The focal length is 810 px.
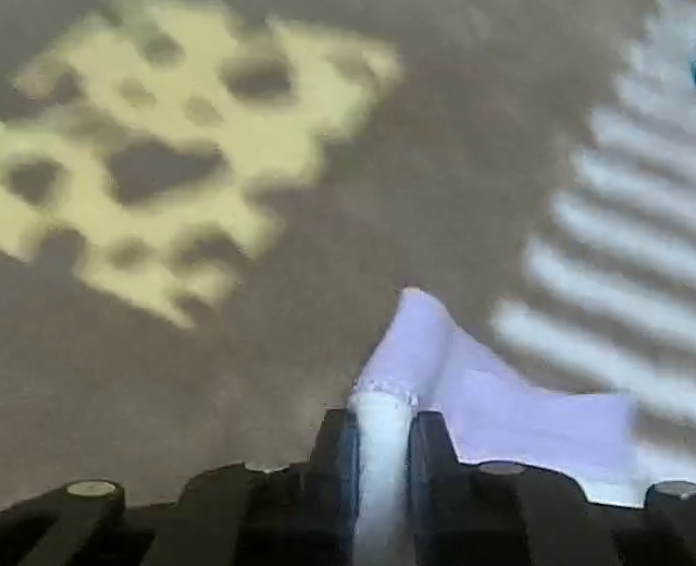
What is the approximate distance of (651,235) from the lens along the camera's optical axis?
0.829 feet

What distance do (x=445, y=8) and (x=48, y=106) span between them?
0.546 feet

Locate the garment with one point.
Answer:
(452, 368)

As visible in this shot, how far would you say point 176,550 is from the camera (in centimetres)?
8.0

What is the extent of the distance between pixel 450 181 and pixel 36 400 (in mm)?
147

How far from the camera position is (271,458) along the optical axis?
0.679ft

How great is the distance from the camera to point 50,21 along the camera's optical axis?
12.80 inches

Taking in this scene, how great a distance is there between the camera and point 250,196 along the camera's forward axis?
10.22 inches

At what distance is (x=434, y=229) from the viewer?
0.253m

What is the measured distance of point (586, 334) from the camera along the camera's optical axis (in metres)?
0.231

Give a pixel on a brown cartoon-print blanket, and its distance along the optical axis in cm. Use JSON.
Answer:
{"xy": [182, 368], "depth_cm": 22.2}

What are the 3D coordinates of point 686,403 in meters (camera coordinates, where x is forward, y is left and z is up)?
(0.218, -0.097, -0.035)

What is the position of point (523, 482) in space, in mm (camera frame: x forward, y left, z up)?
(98, -22, -25)

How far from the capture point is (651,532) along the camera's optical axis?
0.087 m

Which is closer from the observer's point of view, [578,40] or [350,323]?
[350,323]

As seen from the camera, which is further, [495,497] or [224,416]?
[224,416]

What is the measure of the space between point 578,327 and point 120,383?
132 mm

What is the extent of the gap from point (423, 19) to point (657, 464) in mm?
202

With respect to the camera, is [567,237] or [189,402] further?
[567,237]
